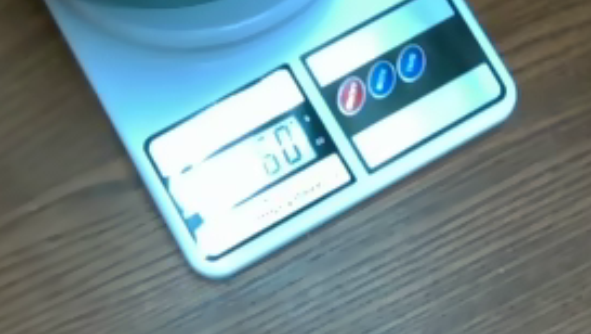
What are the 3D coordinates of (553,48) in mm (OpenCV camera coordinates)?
(112, -51, 321)

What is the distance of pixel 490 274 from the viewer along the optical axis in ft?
0.95

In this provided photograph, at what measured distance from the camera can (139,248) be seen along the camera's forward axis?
0.943 ft

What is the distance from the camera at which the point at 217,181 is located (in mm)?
278

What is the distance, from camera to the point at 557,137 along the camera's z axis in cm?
30.9

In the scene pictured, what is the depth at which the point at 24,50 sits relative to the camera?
1.021ft

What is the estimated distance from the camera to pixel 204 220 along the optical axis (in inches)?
10.80

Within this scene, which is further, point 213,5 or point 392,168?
point 392,168

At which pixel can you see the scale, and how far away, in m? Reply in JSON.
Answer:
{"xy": [410, 122], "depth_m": 0.291}

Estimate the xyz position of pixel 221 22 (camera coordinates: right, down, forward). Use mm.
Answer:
(-29, -55, 273)

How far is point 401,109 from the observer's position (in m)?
0.29

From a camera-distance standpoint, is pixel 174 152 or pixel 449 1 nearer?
pixel 174 152

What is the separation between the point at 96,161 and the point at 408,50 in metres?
0.14

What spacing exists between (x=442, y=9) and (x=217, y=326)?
16.0 centimetres

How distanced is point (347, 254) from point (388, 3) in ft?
0.35

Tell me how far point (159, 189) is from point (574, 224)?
171 mm

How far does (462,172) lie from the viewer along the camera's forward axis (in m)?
0.30
